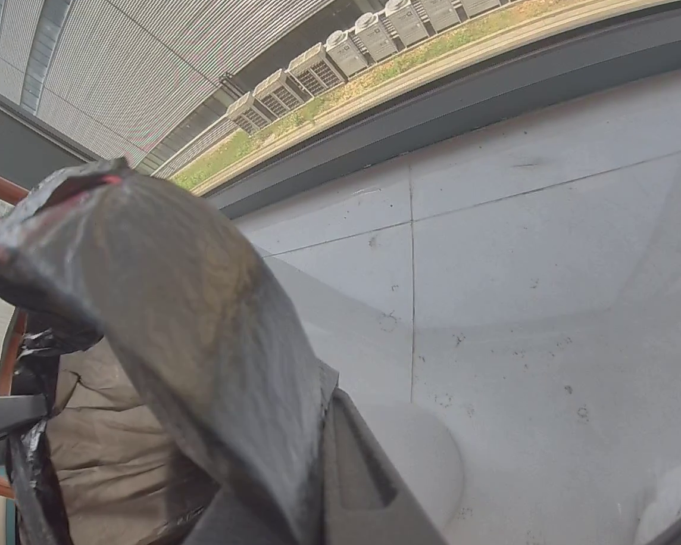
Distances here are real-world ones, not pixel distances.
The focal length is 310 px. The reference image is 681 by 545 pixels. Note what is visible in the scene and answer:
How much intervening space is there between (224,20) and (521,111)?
490 millimetres

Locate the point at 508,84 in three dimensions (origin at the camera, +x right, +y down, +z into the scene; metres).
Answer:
(0.257, -0.270, 0.378)

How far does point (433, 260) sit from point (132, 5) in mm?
634

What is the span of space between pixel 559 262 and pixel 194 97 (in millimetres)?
672

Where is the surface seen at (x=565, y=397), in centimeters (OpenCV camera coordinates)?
(23.7, 13.7, 27.9)

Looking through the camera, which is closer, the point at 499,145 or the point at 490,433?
the point at 490,433

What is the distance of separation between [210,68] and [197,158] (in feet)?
0.95

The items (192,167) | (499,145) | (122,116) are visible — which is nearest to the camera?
(499,145)

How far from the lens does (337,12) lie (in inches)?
14.18

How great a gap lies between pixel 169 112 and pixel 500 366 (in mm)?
742

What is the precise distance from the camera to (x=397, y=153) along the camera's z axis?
1.703 ft

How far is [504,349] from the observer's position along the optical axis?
1.101 feet

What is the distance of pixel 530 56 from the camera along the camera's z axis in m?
0.36

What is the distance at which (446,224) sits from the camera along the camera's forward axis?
433 millimetres

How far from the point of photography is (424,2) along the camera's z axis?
0.34 m

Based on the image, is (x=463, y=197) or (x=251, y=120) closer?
(x=463, y=197)

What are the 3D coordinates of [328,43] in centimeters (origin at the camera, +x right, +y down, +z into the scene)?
(-1.3, -35.9, 40.9)

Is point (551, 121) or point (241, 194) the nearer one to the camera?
point (551, 121)

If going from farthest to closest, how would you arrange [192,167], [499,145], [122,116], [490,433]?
[192,167], [122,116], [499,145], [490,433]

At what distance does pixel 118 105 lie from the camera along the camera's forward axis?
0.52m

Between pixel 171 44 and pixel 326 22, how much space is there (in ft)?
0.91

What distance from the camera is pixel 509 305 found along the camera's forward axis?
347 millimetres

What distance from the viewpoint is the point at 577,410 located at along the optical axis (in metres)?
0.27
